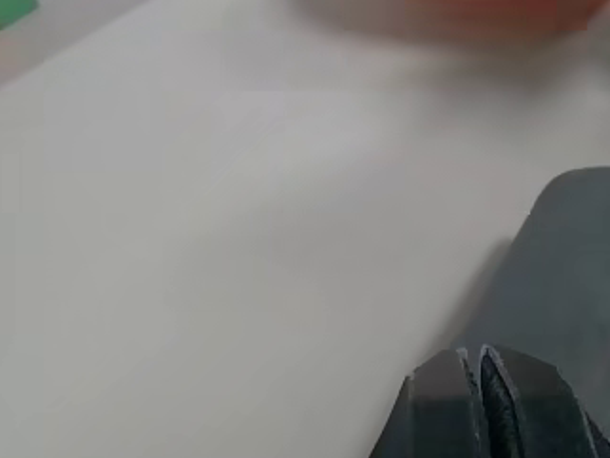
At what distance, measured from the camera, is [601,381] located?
0.162 m

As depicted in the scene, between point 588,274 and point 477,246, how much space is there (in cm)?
6.6

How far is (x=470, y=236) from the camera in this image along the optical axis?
25.4 centimetres

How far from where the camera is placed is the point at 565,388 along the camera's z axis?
7.4 cm

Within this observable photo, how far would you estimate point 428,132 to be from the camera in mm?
308

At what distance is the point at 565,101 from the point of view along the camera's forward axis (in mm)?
300

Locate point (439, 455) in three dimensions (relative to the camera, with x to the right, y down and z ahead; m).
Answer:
(0.012, 0.021, 0.067)

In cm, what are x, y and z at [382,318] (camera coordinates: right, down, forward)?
(2.5, 2.8, 23.5)

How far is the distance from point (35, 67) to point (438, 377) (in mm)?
428

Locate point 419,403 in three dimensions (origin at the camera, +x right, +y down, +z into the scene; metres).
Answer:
(0.012, 0.018, 0.075)

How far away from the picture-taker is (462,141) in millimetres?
296

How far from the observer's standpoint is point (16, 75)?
459 millimetres

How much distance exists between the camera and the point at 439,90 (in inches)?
12.97

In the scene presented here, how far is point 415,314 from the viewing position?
233 mm

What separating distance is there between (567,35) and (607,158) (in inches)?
3.71
